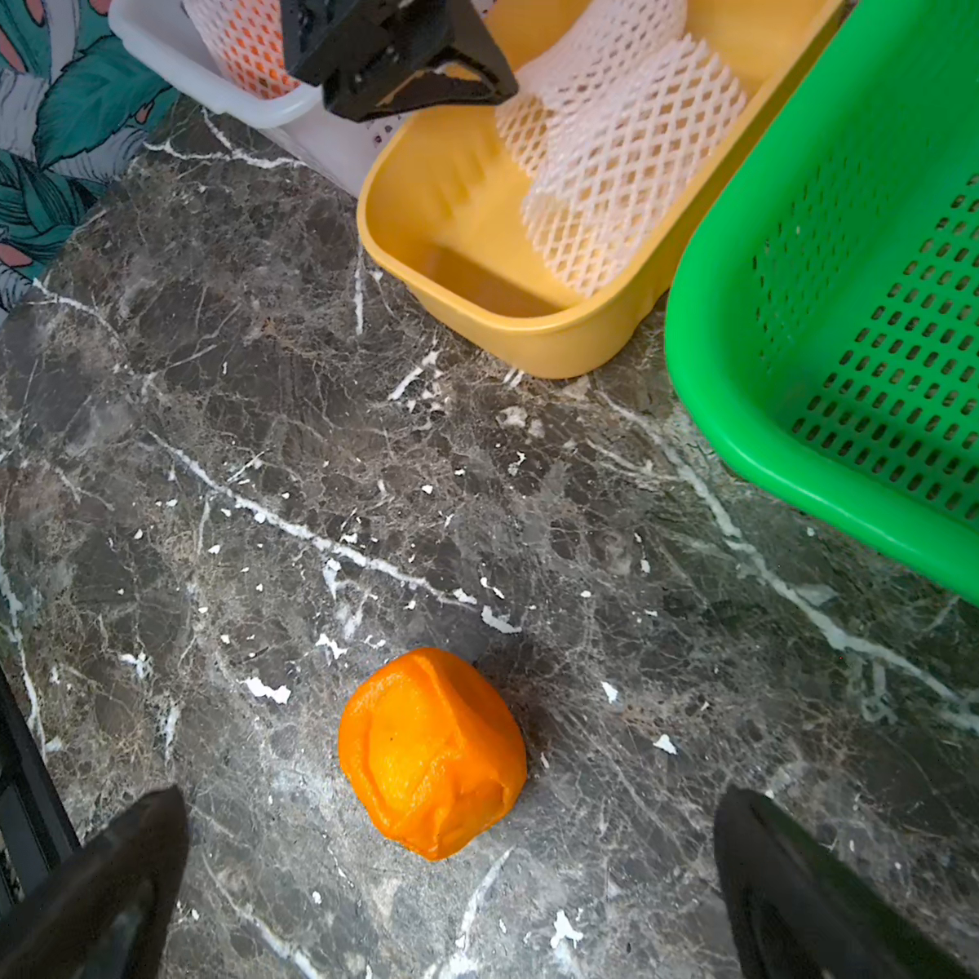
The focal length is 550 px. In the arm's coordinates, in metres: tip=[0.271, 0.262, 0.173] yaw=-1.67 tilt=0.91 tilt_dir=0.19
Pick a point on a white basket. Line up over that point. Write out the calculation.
White basket: pixel (335, 144)
Going straight down, the gripper lands at: (577, 778)
Gap right in the picture ≈ -0.102 m
Gap up in the picture ≈ 0.310 m
Picture right, in the arm's axes = (cos(yaw), sin(yaw)) = (cos(-1.67), sin(-1.67)) = (-0.099, -0.995)
Picture up, in the arm's axes = (-sin(yaw), cos(yaw)) = (0.995, -0.099)
Move = gap right * picture right + gap up * picture up = -0.102 * (-0.099, -0.995) + 0.310 * (0.995, -0.099) = (0.319, 0.071) m
Target = tip + move = (0.271, 0.262) + (0.319, 0.071) = (0.590, 0.333) m
Length of the move = sqrt(0.319^2 + 0.071^2) = 0.327 m
Lined up before the move (within 0.02 m)? 0.327 >= 0.02, so no
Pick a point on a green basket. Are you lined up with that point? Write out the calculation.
Green basket: pixel (950, 348)
Going straight down, the gripper lands at: (577, 778)
Gap right in the picture ≈ 0.167 m
Gap up in the picture ≈ 0.154 m
Picture right, in the arm's axes = (cos(yaw), sin(yaw)) = (cos(-1.67), sin(-1.67)) = (-0.099, -0.995)
Picture up, in the arm's axes = (-sin(yaw), cos(yaw)) = (0.995, -0.099)
Move = gap right * picture right + gap up * picture up = 0.167 * (-0.099, -0.995) + 0.154 * (0.995, -0.099) = (0.137, -0.181) m
Target = tip + move = (0.271, 0.262) + (0.137, -0.181) = (0.408, 0.081) m
Length of the move = sqrt(0.137^2 + (-0.181)^2) = 0.227 m
Lined up (within 0.02 m)? 0.227 >= 0.02, so no
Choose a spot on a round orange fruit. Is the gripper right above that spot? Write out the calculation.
Round orange fruit: pixel (433, 763)
Going straight down, the gripper lands at: (577, 778)
Gap right in the picture ≈ -0.043 m
Gap up in the picture ≈ 0.005 m
Picture right, in the arm's axes = (cos(yaw), sin(yaw)) = (cos(-1.67), sin(-1.67)) = (-0.099, -0.995)
Picture up, in the arm's axes = (-sin(yaw), cos(yaw)) = (0.995, -0.099)
Move = gap right * picture right + gap up * picture up = -0.043 * (-0.099, -0.995) + 0.005 * (0.995, -0.099) = (0.009, 0.042) m
Target = tip + move = (0.271, 0.262) + (0.009, 0.042) = (0.280, 0.304) m
Length of the move = sqrt(0.009^2 + 0.042^2) = 0.043 m
Lined up (within 0.02 m)? 0.043 >= 0.02, so no
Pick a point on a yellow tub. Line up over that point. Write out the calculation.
Yellow tub: pixel (445, 188)
Going straight down, the gripper lands at: (577, 778)
Gap right in the picture ≈ -0.049 m
Gap up in the picture ≈ 0.301 m
Picture right, in the arm's axes = (cos(yaw), sin(yaw)) = (cos(-1.67), sin(-1.67)) = (-0.099, -0.995)
Picture up, in the arm's axes = (-sin(yaw), cos(yaw)) = (0.995, -0.099)
Move = gap right * picture right + gap up * picture up = -0.049 * (-0.099, -0.995) + 0.301 * (0.995, -0.099) = (0.304, 0.019) m
Target = tip + move = (0.271, 0.262) + (0.304, 0.019) = (0.575, 0.281) m
Length of the move = sqrt(0.304^2 + 0.019^2) = 0.305 m
Lined up before the move (within 0.02 m)? 0.305 >= 0.02, so no
